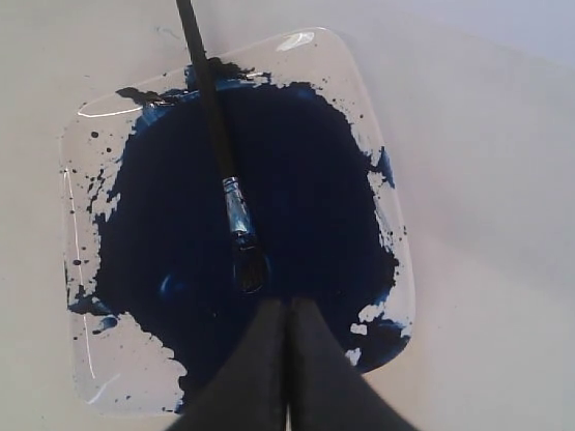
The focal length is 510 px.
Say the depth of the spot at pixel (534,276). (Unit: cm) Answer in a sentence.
The depth of the spot at pixel (534,276) is 29.1 centimeters.
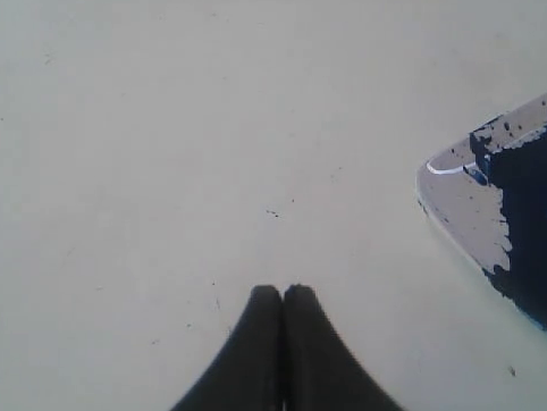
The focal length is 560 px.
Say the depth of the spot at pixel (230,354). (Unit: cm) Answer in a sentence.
The depth of the spot at pixel (230,354) is 8.9 centimeters.
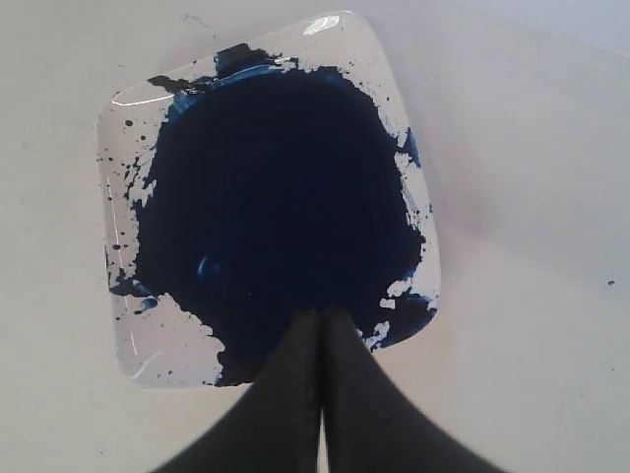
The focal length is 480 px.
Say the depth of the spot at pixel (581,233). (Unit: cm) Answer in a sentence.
The depth of the spot at pixel (581,233) is 28.2 centimeters.
